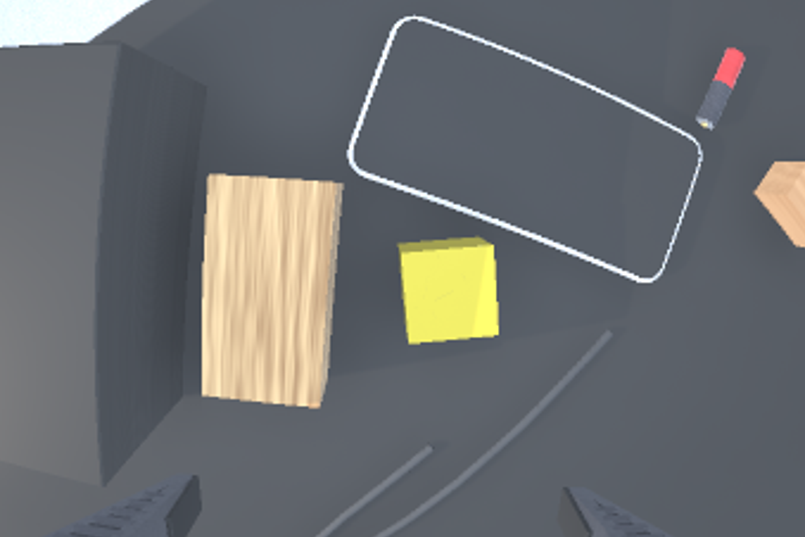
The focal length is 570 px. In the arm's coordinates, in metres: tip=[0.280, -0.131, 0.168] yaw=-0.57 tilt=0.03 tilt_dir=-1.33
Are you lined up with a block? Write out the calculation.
Block: at (269, 288)
Going straight down, the gripper lands at: (380, 343)
Error right in the picture ≈ -0.044 m
Error up in the picture ≈ 0.031 m
Picture right, in the arm's axes = (cos(yaw), sin(yaw)) = (cos(-0.57), sin(-0.57)) = (0.842, -0.540)
Picture up, in the arm's axes = (-sin(yaw), cos(yaw)) = (0.540, 0.842)
Move = error right · picture right + error up · picture up = -0.044 · (0.842, -0.540) + 0.031 · (0.540, 0.842) = (-0.020, 0.050) m
Target = tip + move = (0.280, -0.131) + (-0.020, 0.050) = (0.260, -0.081) m
Length of the move = √((-0.020)² + 0.050²) = 0.054 m
Lined up (within 0.02 m)? 0.054 ≥ 0.02, so no
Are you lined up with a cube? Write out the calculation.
Cube: at (449, 288)
Going straight down, the gripper lands at: (380, 343)
Error right in the picture ≈ 0.026 m
Error up in the picture ≈ 0.033 m
Picture right, in the arm's axes = (cos(yaw), sin(yaw)) = (cos(-0.57), sin(-0.57)) = (0.842, -0.540)
Picture up, in the arm's axes = (-sin(yaw), cos(yaw)) = (0.540, 0.842)
Move = error right · picture right + error up · picture up = 0.026 · (0.842, -0.540) + 0.033 · (0.540, 0.842) = (0.040, 0.014) m
Target = tip + move = (0.280, -0.131) + (0.040, 0.014) = (0.320, -0.117) m
Length of the move = √(0.040² + 0.014²) = 0.042 m
Lined up (within 0.02 m)? 0.042 ≥ 0.02, so no
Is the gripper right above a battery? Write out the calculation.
Battery: at (720, 89)
Going straight down, the gripper lands at: (380, 343)
Error right in the picture ≈ 0.159 m
Error up in the picture ≈ 0.133 m
Picture right, in the arm's axes = (cos(yaw), sin(yaw)) = (cos(-0.57), sin(-0.57)) = (0.842, -0.540)
Picture up, in the arm's axes = (-sin(yaw), cos(yaw)) = (0.540, 0.842)
Move = error right · picture right + error up · picture up = 0.159 · (0.842, -0.540) + 0.133 · (0.540, 0.842) = (0.206, 0.026) m
Target = tip + move = (0.280, -0.131) + (0.206, 0.026) = (0.486, -0.105) m
Length of the move = √(0.206² + 0.026²) = 0.208 m
Lined up (within 0.02 m)? 0.208 ≥ 0.02, so no
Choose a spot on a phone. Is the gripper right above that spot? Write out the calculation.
Phone: at (525, 148)
Going straight down, the gripper lands at: (380, 343)
Error right in the picture ≈ 0.061 m
Error up in the picture ≈ 0.092 m
Picture right, in the arm's axes = (cos(yaw), sin(yaw)) = (cos(-0.57), sin(-0.57)) = (0.842, -0.540)
Picture up, in the arm's axes = (-sin(yaw), cos(yaw)) = (0.540, 0.842)
Move = error right · picture right + error up · picture up = 0.061 · (0.842, -0.540) + 0.092 · (0.540, 0.842) = (0.101, 0.045) m
Target = tip + move = (0.280, -0.131) + (0.101, 0.045) = (0.381, -0.086) m
Length of the move = √(0.101² + 0.045²) = 0.111 m
Lined up (within 0.02 m)? 0.111 ≥ 0.02, so no
